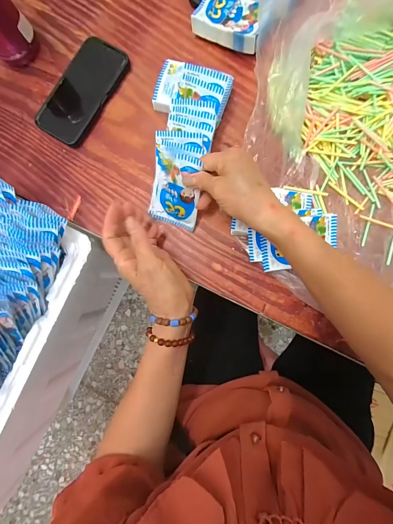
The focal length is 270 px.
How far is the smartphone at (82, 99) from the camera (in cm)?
41.1
